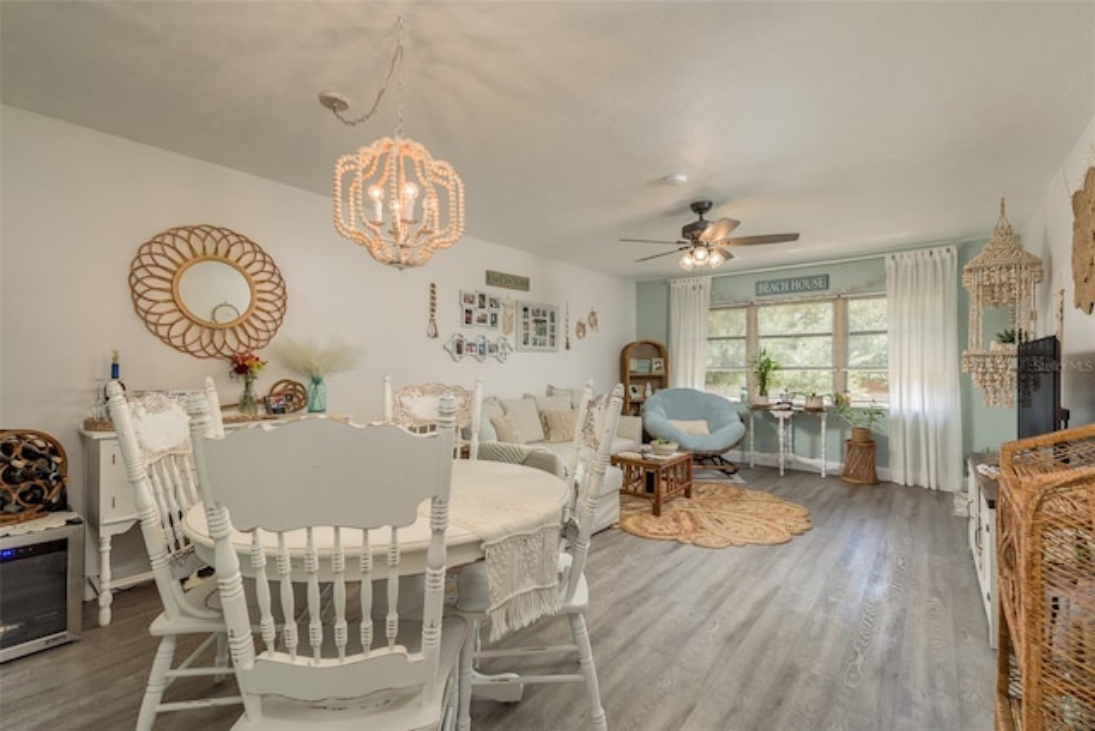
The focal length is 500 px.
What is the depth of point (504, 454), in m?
3.662
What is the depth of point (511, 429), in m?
4.223
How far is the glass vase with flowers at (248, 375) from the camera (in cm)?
298.6
